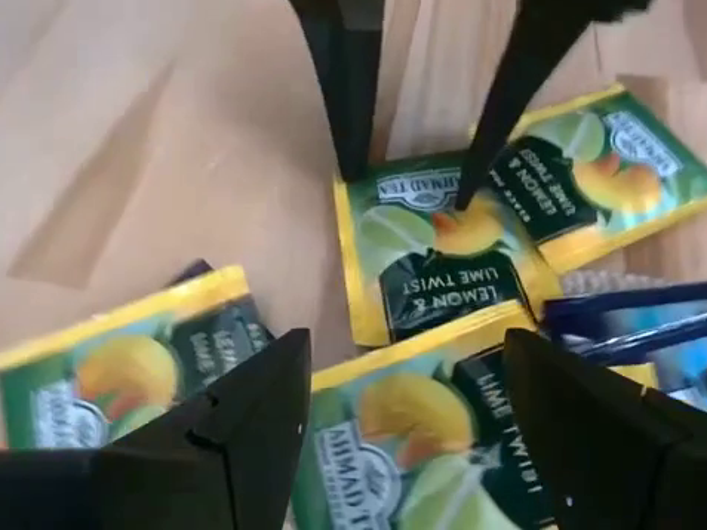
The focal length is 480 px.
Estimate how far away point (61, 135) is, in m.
0.20
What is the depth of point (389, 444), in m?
0.13
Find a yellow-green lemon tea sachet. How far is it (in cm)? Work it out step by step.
Location: (439, 262)
Edge pixels: (344, 264), (519, 220)
Size in pixels = √((519 - 344)² + (264 - 220)²) = 180 px
Real size ≈ 6.2 cm
Distance from the camera = focal length × real size / size in pixels = 480 × 6.2 / 180 = 16.5 cm
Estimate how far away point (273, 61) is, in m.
0.21
